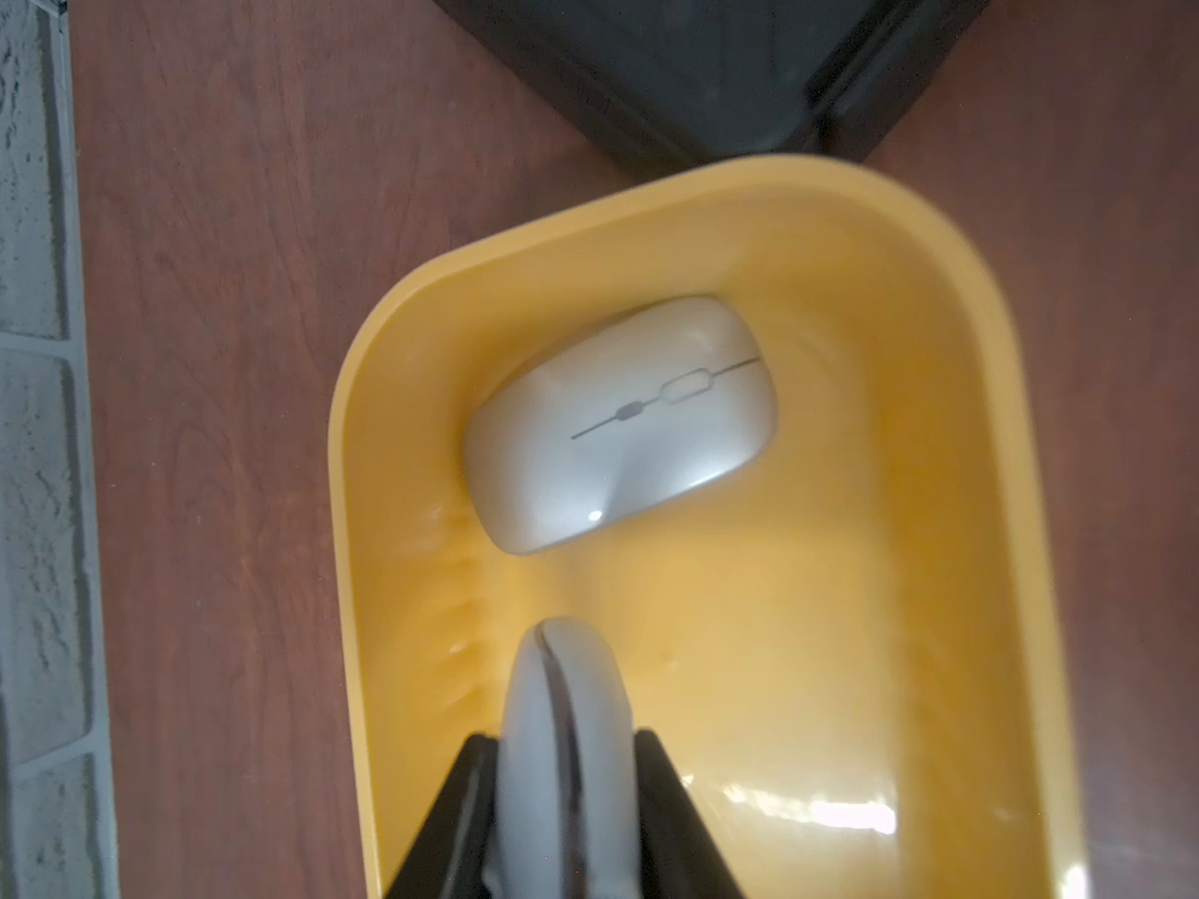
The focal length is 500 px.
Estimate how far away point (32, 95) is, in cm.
36.6
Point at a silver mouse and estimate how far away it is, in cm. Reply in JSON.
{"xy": [642, 413], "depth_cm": 15.7}
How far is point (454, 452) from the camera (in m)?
0.195
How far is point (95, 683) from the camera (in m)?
0.373
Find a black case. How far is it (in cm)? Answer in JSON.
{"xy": [687, 82], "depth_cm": 11.9}
